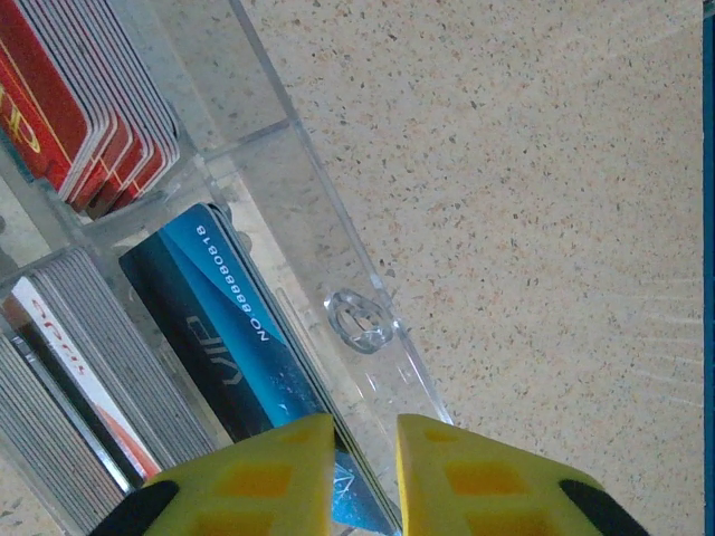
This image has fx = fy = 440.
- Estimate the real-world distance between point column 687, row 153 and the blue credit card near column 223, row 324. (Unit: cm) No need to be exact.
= 39
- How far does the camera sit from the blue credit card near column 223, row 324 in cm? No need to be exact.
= 9
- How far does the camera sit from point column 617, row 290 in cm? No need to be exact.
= 29
